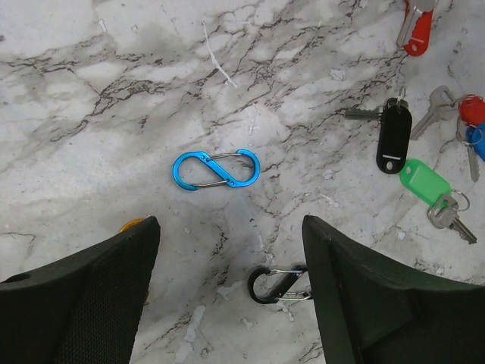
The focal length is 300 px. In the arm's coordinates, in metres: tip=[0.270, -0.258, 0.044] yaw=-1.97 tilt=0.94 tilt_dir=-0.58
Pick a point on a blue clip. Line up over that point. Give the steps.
Blue clip: at (208, 159)
Spot straight below the gripper: (220, 218)
Gap right in the image ~ -0.008 m
Gap up in the image ~ 0.035 m
Image right, in the arm's axes = (cos(yaw), sin(yaw)) = (cos(-1.97), sin(-1.97)) = (-0.389, -0.921)
Image up, in the arm's axes = (-sin(yaw), cos(yaw)) = (0.921, -0.389)
Move = gap right * image right + gap up * image up = -0.008 * (-0.389, -0.921) + 0.035 * (0.921, -0.389) = (0.035, -0.006) m
New position = tip + move = (0.270, -0.258) + (0.035, -0.006) = (0.305, -0.264) m
Length of the move = sqrt(0.035**2 + (-0.006)**2) = 0.036 m
Lined up to begin with (within 0.02 m)? 0.036 >= 0.02, so no
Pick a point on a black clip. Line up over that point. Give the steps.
Black clip: at (276, 295)
Spot straight below the gripper: (220, 218)
Gap right in the image ~ 0.035 m
Gap up in the image ~ -0.048 m
Image right, in the arm's axes = (cos(yaw), sin(yaw)) = (cos(-1.97), sin(-1.97)) = (-0.389, -0.921)
Image up, in the arm's axes = (-sin(yaw), cos(yaw)) = (0.921, -0.389)
Move = gap right * image right + gap up * image up = 0.035 * (-0.389, -0.921) + (-0.048) * (0.921, -0.389) = (-0.058, -0.014) m
New position = tip + move = (0.270, -0.258) + (-0.058, -0.014) = (0.212, -0.272) m
Length of the move = sqrt((-0.058)**2 + (-0.014)**2) = 0.060 m
Lined up to begin with (within 0.02 m)? 0.060 >= 0.02, so no
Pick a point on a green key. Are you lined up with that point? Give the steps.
Green key: at (420, 178)
Spot straight below the gripper: (220, 218)
Gap right in the image ~ 0.146 m
Gap up in the image ~ 0.026 m
Image right, in the arm's axes = (cos(yaw), sin(yaw)) = (cos(-1.97), sin(-1.97)) = (-0.389, -0.921)
Image up, in the arm's axes = (-sin(yaw), cos(yaw)) = (0.921, -0.389)
Move = gap right * image right + gap up * image up = 0.146 * (-0.389, -0.921) + 0.026 * (0.921, -0.389) = (-0.033, -0.145) m
New position = tip + move = (0.270, -0.258) + (-0.033, -0.145) = (0.237, -0.403) m
Length of the move = sqrt((-0.033)**2 + (-0.145)**2) = 0.149 m
Lined up (within 0.02 m)? 0.149 >= 0.02, so no
